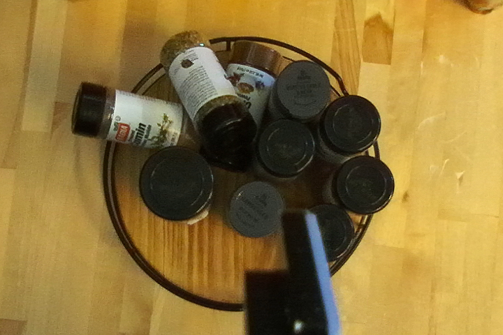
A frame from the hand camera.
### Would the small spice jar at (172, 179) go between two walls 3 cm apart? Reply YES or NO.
NO

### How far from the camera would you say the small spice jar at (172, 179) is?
It's 531 mm away.

